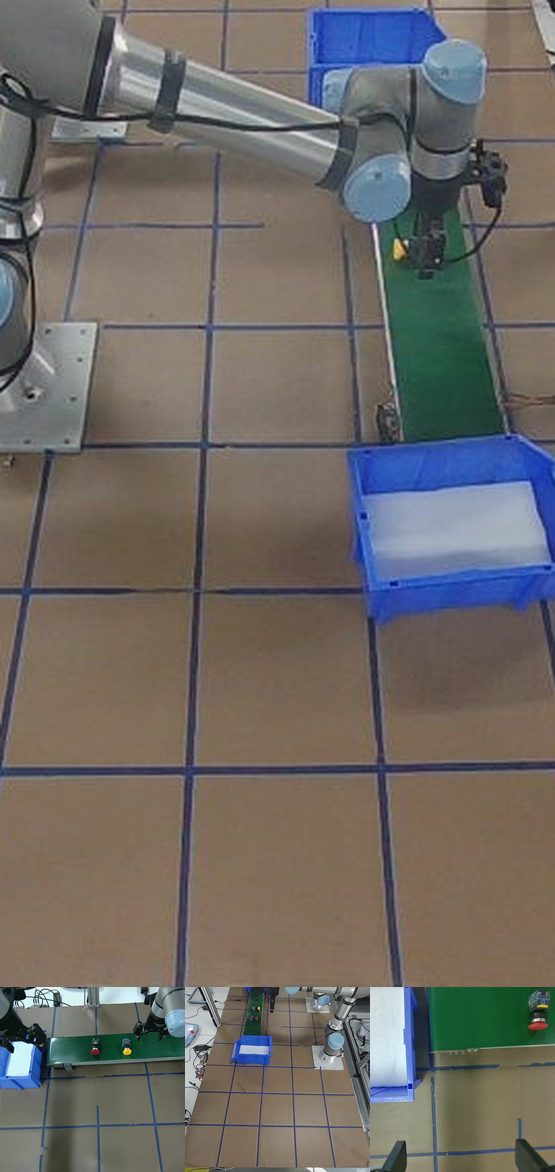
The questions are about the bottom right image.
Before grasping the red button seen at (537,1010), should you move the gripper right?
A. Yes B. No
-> A. Yes
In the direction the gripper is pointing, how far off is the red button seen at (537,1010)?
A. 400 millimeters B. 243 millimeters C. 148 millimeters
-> B. 243 millimeters
